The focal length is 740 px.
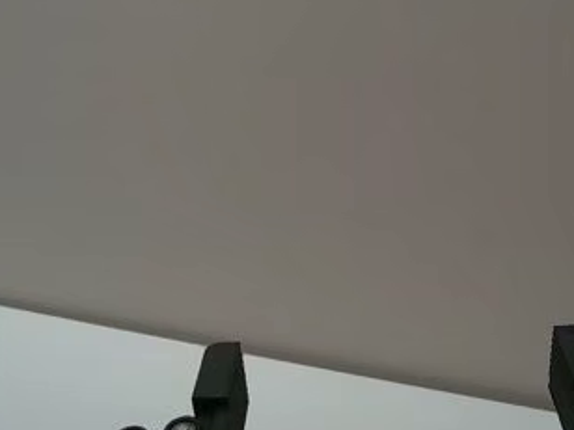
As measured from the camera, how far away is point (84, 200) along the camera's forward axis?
0.538 m

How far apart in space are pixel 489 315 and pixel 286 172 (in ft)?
0.524

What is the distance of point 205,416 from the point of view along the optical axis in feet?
0.500

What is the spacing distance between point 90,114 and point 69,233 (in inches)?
3.78

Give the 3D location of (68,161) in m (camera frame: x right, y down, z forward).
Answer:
(-0.150, -0.038, 0.530)

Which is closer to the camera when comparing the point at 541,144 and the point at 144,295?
the point at 541,144

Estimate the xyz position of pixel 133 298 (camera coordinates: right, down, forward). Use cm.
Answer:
(-11.0, 6.0, 55.7)

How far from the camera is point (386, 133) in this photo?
43.9 centimetres

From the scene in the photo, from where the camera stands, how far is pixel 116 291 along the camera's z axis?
1.838 ft

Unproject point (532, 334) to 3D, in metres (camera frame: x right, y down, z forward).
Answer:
(0.157, 0.077, 0.459)

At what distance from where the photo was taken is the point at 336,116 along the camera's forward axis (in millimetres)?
446

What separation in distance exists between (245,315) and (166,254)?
70mm

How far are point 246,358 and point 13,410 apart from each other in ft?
0.477

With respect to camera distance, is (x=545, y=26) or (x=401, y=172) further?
(x=401, y=172)

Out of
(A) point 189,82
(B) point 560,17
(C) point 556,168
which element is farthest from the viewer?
(A) point 189,82

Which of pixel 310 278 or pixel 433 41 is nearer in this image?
pixel 433 41

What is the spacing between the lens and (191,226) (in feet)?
1.692

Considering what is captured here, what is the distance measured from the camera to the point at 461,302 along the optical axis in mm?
467

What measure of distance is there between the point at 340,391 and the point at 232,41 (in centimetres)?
23.3

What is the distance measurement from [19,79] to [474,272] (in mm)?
330

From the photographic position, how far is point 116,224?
21.13 inches

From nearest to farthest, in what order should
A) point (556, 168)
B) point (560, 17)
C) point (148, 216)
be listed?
point (560, 17) → point (556, 168) → point (148, 216)

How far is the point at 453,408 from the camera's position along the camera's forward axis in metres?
0.465
